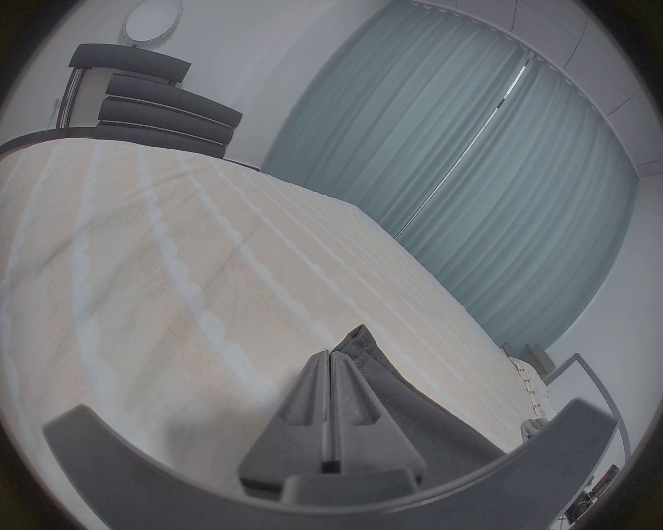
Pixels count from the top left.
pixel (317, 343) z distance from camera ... 15.2 cm
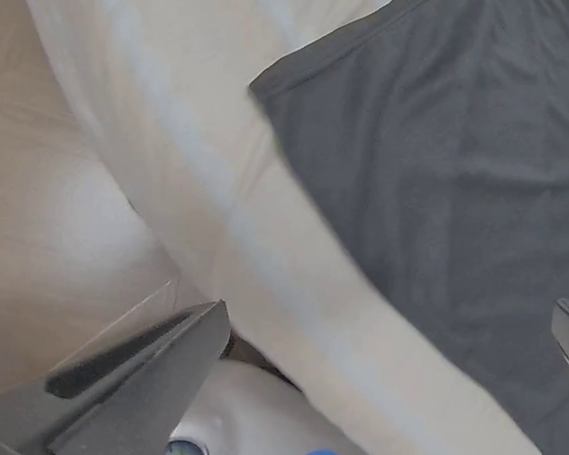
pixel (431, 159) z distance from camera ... 20.6 cm
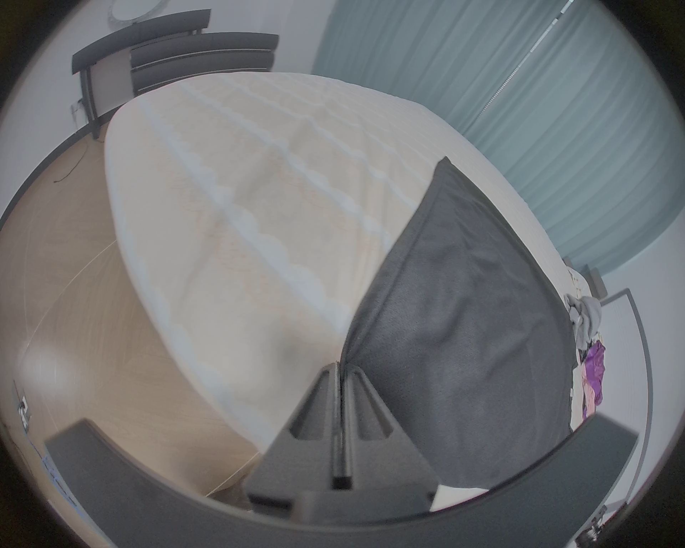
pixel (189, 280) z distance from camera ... 8.6 cm
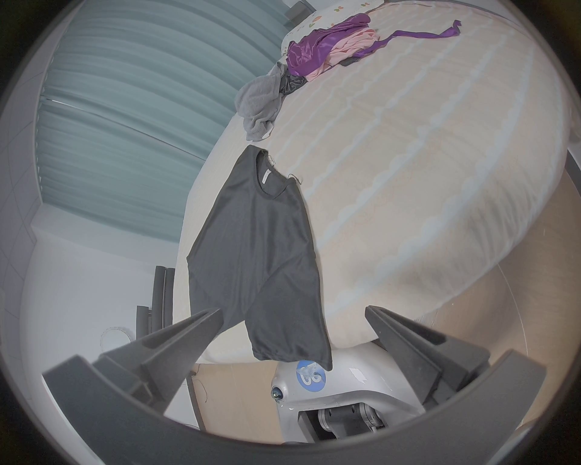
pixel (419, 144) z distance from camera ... 13.2 cm
